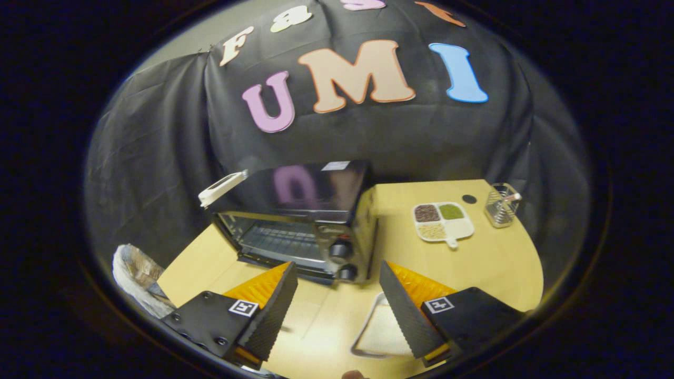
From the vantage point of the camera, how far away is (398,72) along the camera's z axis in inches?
15.54

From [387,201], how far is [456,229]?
23.1 cm

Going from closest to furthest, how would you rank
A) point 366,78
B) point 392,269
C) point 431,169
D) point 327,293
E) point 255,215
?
1. point 392,269
2. point 255,215
3. point 327,293
4. point 366,78
5. point 431,169

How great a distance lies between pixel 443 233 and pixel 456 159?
0.37 m

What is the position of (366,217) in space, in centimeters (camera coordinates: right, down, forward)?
(4.1, 3.9, 27.9)

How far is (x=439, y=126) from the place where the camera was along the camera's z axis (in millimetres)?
481

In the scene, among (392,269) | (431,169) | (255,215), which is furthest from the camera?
(431,169)

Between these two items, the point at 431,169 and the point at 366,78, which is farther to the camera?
the point at 431,169

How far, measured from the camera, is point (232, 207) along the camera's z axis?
0.27 m

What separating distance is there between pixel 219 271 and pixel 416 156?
2.575 ft

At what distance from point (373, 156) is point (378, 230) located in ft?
1.16

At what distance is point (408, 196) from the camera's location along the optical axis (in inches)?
20.24

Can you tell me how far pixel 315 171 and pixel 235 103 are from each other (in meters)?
0.73

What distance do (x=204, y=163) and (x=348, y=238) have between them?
3.309ft

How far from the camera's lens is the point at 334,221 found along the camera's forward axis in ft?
0.65

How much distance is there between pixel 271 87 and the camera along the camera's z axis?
1.775ft

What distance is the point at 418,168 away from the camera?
0.60m

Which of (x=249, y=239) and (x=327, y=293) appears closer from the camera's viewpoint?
(x=327, y=293)

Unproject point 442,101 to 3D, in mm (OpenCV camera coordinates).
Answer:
(335, -362, 415)

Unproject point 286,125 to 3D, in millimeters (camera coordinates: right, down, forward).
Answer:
(-239, -350, 661)

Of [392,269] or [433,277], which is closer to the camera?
[392,269]

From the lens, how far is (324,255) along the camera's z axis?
0.24 meters

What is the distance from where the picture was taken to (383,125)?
548 millimetres
